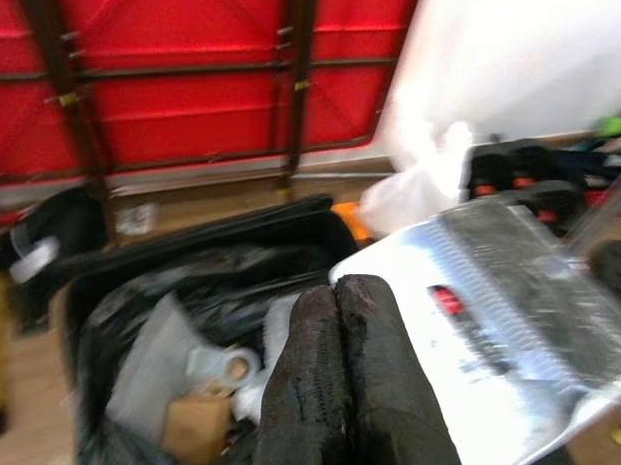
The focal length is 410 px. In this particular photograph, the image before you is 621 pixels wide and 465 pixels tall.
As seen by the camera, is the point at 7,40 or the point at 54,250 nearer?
the point at 7,40

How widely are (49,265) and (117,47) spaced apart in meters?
0.489

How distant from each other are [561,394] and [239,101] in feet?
2.307

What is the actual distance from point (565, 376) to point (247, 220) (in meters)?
0.484

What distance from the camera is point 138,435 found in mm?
519

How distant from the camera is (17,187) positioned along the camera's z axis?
2.607 ft

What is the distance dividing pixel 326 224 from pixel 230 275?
0.647 ft

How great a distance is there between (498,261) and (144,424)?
48.8cm

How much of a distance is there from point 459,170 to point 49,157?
2.816 ft

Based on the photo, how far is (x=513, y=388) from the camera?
0.384 metres

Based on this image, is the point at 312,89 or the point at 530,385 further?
the point at 312,89

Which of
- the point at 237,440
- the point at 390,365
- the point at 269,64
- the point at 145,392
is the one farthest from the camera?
the point at 269,64

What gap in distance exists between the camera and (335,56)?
2.627ft

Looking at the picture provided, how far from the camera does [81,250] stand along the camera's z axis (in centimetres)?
89.6

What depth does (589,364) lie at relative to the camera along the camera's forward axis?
36.6 centimetres

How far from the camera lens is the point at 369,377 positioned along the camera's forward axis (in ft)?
0.212

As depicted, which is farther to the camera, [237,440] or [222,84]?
[222,84]

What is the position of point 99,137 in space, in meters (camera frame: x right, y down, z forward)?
(-0.393, -0.179, 0.762)

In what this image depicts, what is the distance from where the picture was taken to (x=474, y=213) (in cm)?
46.1

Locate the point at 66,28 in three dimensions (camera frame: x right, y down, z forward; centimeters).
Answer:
(-36.1, -30.2, 60.3)

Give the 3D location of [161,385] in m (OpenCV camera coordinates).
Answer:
(-0.216, 0.221, 0.594)

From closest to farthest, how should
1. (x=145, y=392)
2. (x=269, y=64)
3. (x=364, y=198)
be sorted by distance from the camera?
(x=145, y=392) < (x=269, y=64) < (x=364, y=198)

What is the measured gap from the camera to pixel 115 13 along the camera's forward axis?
0.616 meters
